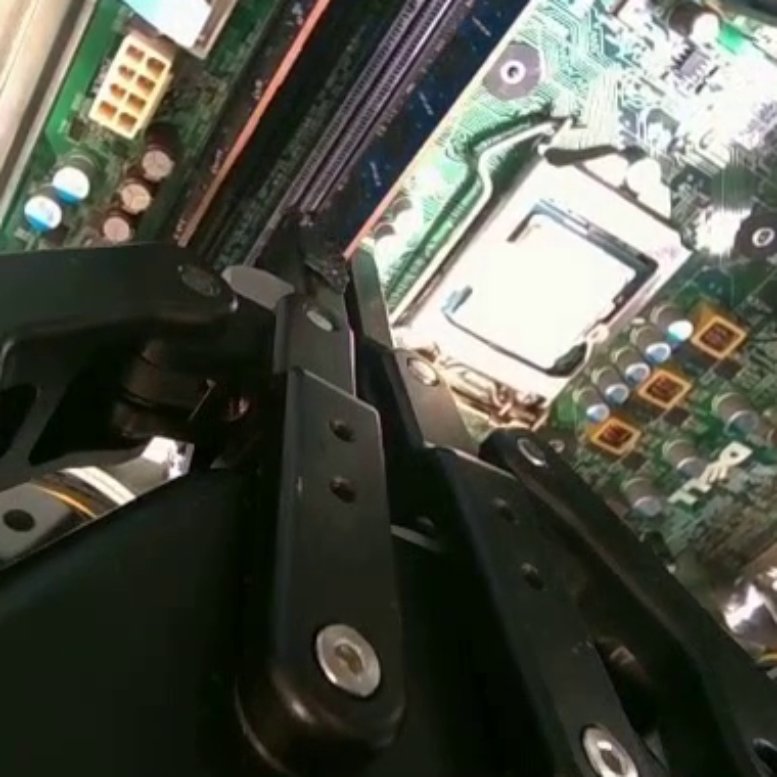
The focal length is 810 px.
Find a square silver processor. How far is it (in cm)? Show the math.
Pixel: (563, 262)
Edge pixels: (466, 367), (622, 196)
Size in pixels = sqrt((622 - 466)^2 + (367 - 196)^2) = 231 px
Real size: about 5.5 cm
Distance from the camera = focal length * real size / size in pixels = 810 * 5.5 / 231 = 19.3 cm
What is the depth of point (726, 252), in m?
0.191
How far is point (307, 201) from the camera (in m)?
0.176
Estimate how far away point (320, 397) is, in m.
0.099
